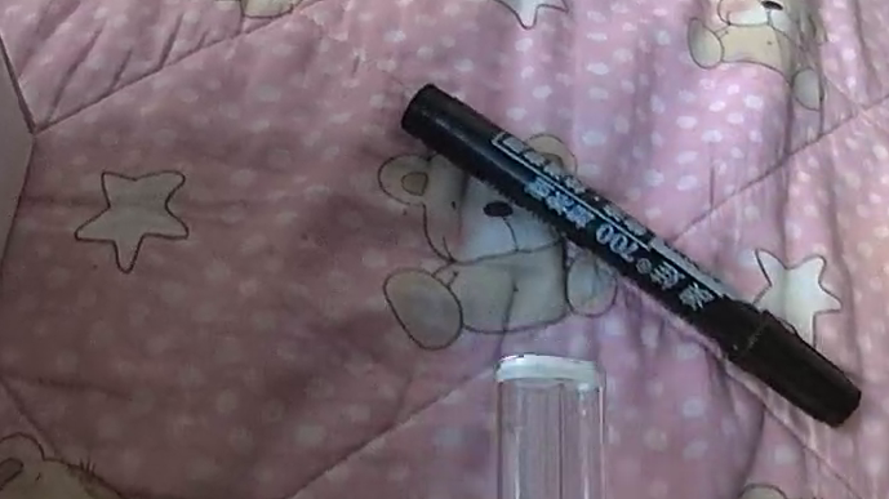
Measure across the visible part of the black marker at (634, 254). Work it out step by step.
Real span ≈ 13.6 cm
Endpoints: (412, 98), (854, 409)
Span in pixels = √((854 - 412)² + (409 - 98)²) = 540 px
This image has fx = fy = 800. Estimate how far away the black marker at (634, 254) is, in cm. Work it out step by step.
Distance = focal length × real span / span in pixels = 800 × 13.6 / 540 = 20.1 cm
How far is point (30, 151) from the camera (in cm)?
16.0
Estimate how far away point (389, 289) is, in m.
0.178
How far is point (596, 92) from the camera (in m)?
0.215
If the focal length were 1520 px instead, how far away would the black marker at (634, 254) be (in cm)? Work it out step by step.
Distance = focal length × real span / span in pixels = 1520 × 13.6 / 540 = 38.3 cm
